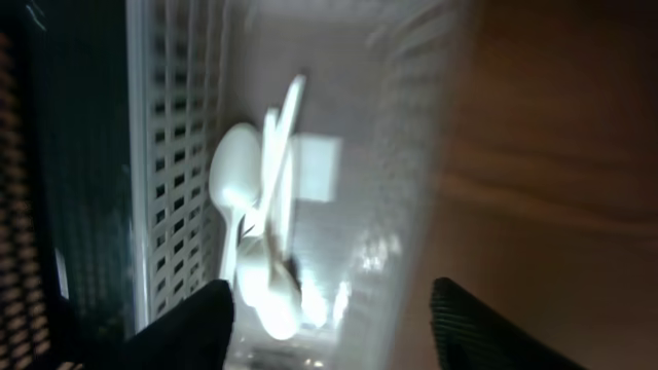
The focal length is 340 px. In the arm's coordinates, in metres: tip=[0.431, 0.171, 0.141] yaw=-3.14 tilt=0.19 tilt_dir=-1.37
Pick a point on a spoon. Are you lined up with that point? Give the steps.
Spoon: at (233, 180)
Going straight down, the gripper lands at: (335, 183)
Error right in the image ≈ -0.069 m
Error up in the image ≈ 0.004 m
Image right, in the arm's axes = (cos(yaw), sin(yaw)) = (cos(-3.14), sin(-3.14)) = (-1.000, -0.002)
Image up, in the arm's axes = (-sin(yaw), cos(yaw)) = (0.002, -1.000)
Move = error right · image right + error up · image up = -0.069 · (-1.000, -0.002) + 0.004 · (0.002, -1.000) = (0.069, -0.004) m
Target = tip + move = (0.431, 0.171) + (0.069, -0.004) = (0.500, 0.167) m
Distance to move = √(0.069² + (-0.004)²) = 0.069 m
Lined up (within 0.02 m)? 0.069 ≥ 0.02, so no
